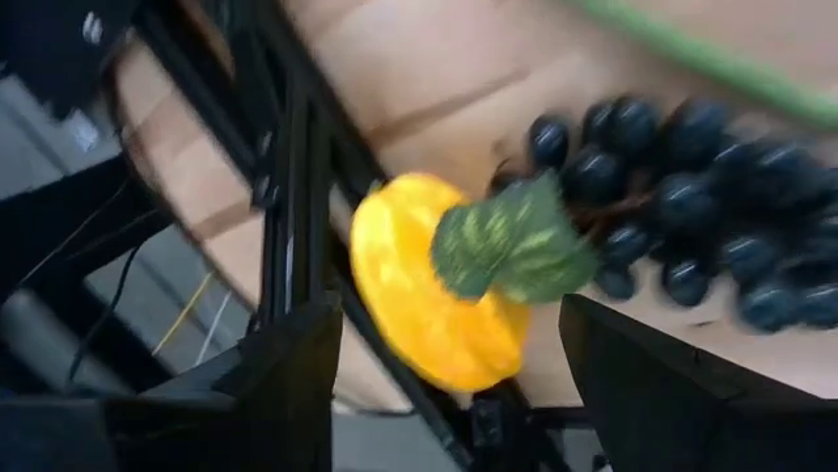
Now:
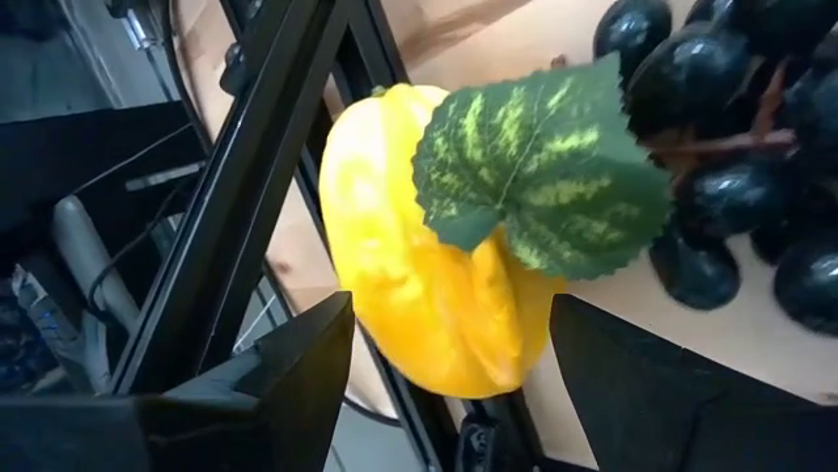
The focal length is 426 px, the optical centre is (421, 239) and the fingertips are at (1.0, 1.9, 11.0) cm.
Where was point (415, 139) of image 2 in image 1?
[426, 235]
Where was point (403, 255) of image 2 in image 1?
[425, 306]
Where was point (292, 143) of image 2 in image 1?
[320, 236]
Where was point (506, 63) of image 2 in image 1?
[457, 146]
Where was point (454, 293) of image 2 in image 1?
[470, 325]
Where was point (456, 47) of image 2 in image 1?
[416, 135]
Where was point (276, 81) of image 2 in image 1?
[299, 197]
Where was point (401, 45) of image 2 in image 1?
[369, 135]
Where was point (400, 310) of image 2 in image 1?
[430, 341]
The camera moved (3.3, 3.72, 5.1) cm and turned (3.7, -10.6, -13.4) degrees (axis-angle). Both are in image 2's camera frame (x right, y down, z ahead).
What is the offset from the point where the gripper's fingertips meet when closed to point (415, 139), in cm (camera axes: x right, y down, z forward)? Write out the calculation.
Match in image 1: (426, 235)
Lens distortion: small
With the camera's turn undone = (426, 235) rotated by (-3.7, 10.6, 13.4) degrees = (503, 273)
Parallax in y = 273 - 139 = 134 px
Pixels from centre = 273 - 239 = 34 px
Depth = (focal length * move down - pixels from centre * move ahead) / parallax = (426 * 3.72 - 34 * 5.1) / 134 = (1584.72 - 173.4) / 134 = 1411.32 / 134 = 10.5 cm
Right of the camera = (x - centre x) * depth / focal length = (415 - 421) * 10.5 / 426 = -0.1 cm
Down from the camera = (y - centre y) * depth / focal length = (139 - 239) * 10.5 / 426 = -2.5 cm
Offset = (right, down, depth) - fingertips = (-0.1, -2.5, 10.5) - (1.0, 1.9, 11.0) = (-1.1, -4.4, -0.5) cm
Between the fingers? no
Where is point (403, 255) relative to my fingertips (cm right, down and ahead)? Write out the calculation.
Match in image 1: (425, 306)
Lens distortion: small
With the camera's turn undone = (425, 306) rotated by (-3.7, 10.6, 13.4) degrees = (485, 344)
Parallax in y = 344 - 255 = 89 px
Pixels from centre = 344 - 239 = 105 px
Depth = (focal length * move down - pixels from centre * move ahead) / parallax = (426 * 3.72 - 105 * 5.1) / 89 = (1584.72 - 535.5) / 89 = 1049.22 / 89 = 11.8 cm
Right of the camera = (x - centre x) * depth / focal length = (403 - 421) * 11.8 / 426 = -0.5 cm
Down from the camera = (y - centre y) * depth / focal length = (255 - 239) * 11.8 / 426 = 0.4 cm
Offset = (right, down, depth) - fingertips = (-0.5, 0.4, 11.8) - (1.0, 1.9, 11.0) = (-1.5, -1.5, 0.8) cm
Between the fingers? maybe
